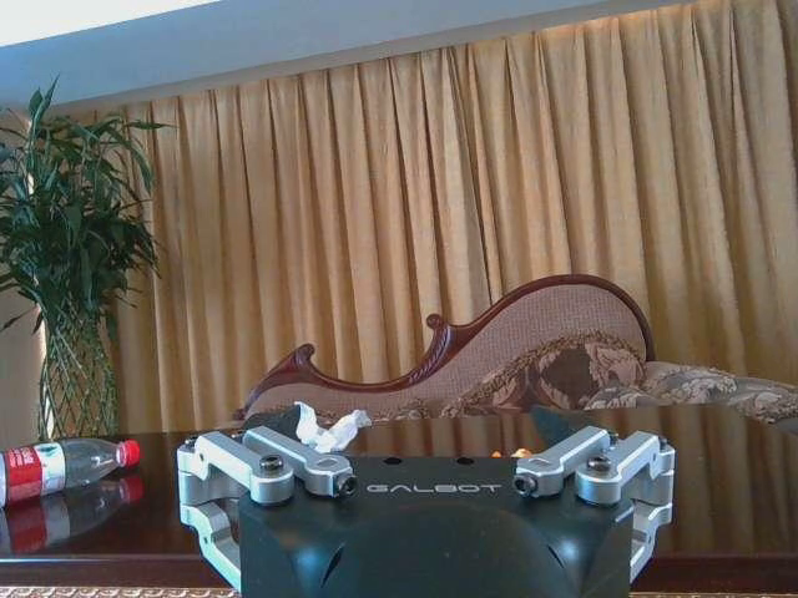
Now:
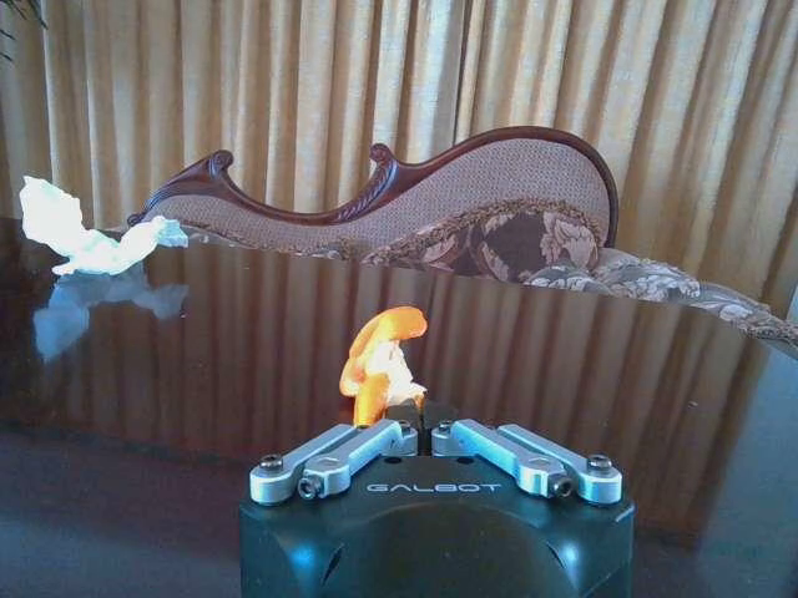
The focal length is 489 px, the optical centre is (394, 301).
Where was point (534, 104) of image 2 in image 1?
[550, 253]
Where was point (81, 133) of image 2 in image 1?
[181, 350]
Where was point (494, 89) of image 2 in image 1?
[513, 249]
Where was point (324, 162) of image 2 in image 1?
[384, 335]
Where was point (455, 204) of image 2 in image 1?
[507, 351]
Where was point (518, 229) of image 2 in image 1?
[567, 363]
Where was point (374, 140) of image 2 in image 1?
[423, 310]
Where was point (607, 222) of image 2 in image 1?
[642, 340]
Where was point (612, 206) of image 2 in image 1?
[643, 325]
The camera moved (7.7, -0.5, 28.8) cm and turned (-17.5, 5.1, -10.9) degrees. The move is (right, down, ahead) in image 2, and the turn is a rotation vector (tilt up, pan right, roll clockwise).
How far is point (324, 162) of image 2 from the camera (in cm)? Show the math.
Match in image 1: (384, 335)
Lens distortion: small
Without the rotation = (384, 335) rotated by (17.5, -5.1, 10.9) degrees = (347, 177)
Parallax in x = 347 − 324 = 23 px
Pixels from centre = 347 − 394 = -47 px
Depth = (focal length × move right − pixels from centre × move ahead) ÷ parallax = (489 × 7.7 − (-47) × 28.8) ÷ 23 = (3765.3 − (-1353.6)) ÷ 23 = 5118.9 ÷ 23 = 222.6 cm
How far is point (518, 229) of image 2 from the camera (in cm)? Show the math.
Match in image 1: (567, 363)
Lens distortion: small
Without the rotation = (567, 363) rotated by (17.5, -5.1, 10.9) degrees = (519, 240)
Parallax in y = 240 − 229 = 11 px
Pixels from centre = 240 − 301 = -61 px
Depth = (focal length × move down − pixels from centre × move ahead) ÷ parallax = (489 × (-0.5) − (-61) × 28.8) ÷ 11 = (-244.5 − (-1756.8)) ÷ 11 = 1512.3 ÷ 11 = 137.5 cm
